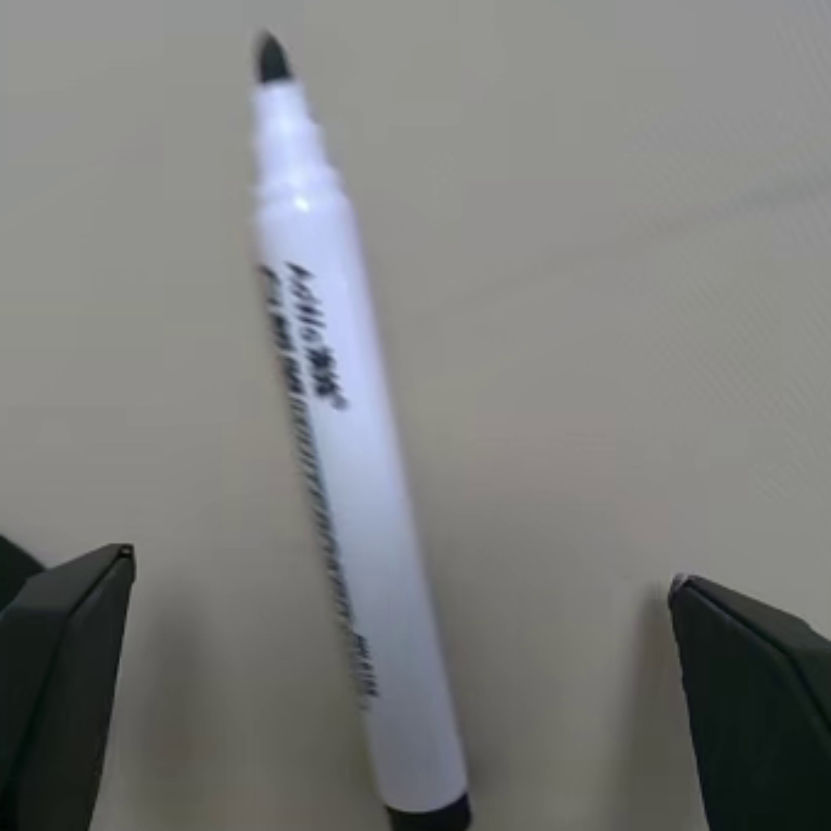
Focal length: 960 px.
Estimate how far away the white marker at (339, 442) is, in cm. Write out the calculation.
Physical span ~ 1.4 cm
Edge pixels: (299, 451), (397, 431)
Apparent span = sqrt((397 - 299)**2 + (451 - 431)**2) = 100 px
Distance from the camera = focal length * physical span / apparent span = 960 * 1.4 / 100 = 13.4 cm
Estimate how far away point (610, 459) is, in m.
0.135
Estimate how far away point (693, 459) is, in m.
0.131
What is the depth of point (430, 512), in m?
0.146
